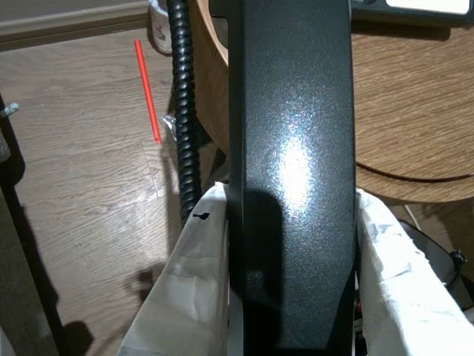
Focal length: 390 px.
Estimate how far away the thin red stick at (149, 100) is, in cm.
86.5
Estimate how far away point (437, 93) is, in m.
0.322
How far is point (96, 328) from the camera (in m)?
0.797
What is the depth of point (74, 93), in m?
0.810
